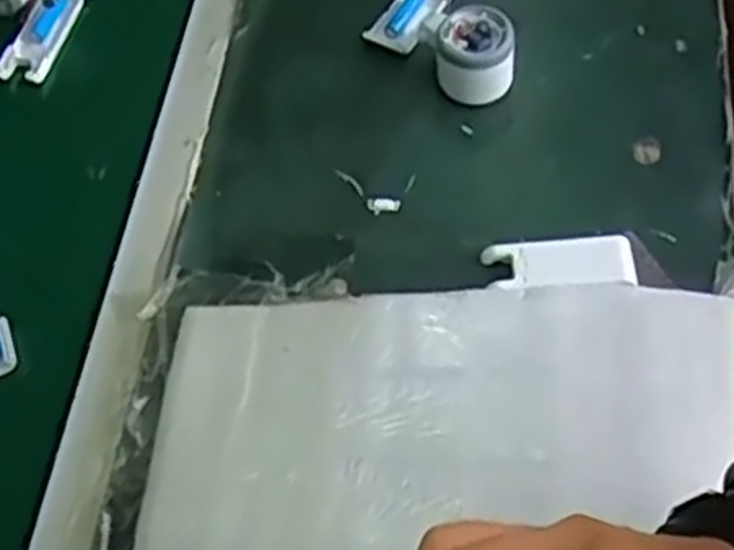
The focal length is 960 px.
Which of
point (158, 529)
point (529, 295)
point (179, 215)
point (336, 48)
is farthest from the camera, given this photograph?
point (336, 48)

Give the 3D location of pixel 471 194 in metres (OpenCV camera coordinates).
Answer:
(0.077, -0.060, 0.712)

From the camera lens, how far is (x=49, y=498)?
2.017 feet

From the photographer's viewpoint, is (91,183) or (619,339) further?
(91,183)

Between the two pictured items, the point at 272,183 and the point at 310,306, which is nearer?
the point at 310,306

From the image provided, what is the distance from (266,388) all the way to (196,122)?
0.246 metres

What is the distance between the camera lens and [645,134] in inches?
27.82

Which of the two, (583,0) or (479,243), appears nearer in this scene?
(479,243)

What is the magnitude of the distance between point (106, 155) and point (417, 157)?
0.243m

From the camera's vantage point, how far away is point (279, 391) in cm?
61.9

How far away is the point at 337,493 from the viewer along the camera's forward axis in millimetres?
584

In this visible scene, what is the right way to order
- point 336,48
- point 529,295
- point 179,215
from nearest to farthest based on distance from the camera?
1. point 529,295
2. point 179,215
3. point 336,48

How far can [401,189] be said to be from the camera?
713 mm

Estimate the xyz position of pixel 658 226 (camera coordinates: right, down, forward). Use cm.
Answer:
(20.5, -3.4, 67.0)

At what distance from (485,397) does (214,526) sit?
18.6cm

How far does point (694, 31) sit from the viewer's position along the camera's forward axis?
738mm

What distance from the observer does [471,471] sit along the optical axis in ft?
1.943

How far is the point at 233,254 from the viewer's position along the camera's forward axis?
69.7 centimetres

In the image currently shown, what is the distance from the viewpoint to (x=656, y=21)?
29.95 inches

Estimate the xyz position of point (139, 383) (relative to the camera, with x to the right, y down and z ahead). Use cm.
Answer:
(-15.1, 7.2, 63.9)

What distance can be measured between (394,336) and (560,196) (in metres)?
0.166

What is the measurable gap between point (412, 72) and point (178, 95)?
0.618ft

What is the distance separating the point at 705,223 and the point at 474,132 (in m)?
0.185
